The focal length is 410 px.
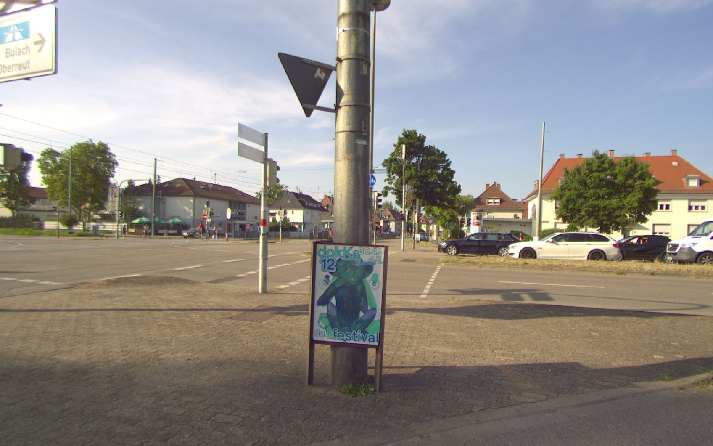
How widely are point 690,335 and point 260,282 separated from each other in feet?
24.2

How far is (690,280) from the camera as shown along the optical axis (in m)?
12.5

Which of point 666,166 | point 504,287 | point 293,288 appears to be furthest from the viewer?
point 666,166

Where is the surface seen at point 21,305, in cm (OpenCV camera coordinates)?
(-538, 127, 654)

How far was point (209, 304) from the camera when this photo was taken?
23.6 ft

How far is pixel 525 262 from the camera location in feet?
51.3

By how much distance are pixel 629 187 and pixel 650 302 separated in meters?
35.3

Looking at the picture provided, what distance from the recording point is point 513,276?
41.6 feet

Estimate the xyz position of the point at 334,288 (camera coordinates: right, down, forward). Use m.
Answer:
(-0.19, 0.56, 3.66)

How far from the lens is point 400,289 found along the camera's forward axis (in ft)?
32.6

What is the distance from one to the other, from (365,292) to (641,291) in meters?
9.85

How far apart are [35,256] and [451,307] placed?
1508 cm

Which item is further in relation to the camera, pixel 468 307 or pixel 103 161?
pixel 103 161

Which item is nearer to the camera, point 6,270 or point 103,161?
point 6,270

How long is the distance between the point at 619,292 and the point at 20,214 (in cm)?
8852

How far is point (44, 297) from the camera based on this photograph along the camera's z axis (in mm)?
7559

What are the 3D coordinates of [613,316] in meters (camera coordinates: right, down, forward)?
(4.20, 1.46, 6.79)

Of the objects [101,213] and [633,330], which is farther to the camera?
[101,213]

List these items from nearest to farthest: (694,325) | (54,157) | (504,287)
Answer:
(694,325), (504,287), (54,157)

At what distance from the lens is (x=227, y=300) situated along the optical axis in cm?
758

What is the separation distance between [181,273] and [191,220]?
6270 cm

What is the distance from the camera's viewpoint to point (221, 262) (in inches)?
573

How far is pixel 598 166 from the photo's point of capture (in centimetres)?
4003
